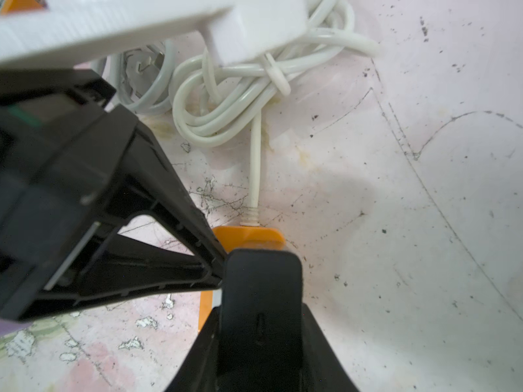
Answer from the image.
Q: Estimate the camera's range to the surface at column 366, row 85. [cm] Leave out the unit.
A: 16.2
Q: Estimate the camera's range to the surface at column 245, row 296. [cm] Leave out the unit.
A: 8.0
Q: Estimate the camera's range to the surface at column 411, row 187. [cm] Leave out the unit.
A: 14.9
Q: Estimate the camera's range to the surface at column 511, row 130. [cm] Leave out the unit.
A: 14.4
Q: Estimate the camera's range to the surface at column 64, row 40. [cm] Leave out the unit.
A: 4.7
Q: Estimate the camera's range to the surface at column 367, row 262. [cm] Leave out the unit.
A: 14.8
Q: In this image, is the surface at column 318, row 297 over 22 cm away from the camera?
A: No
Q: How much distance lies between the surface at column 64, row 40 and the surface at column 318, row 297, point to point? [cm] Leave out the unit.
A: 16.3
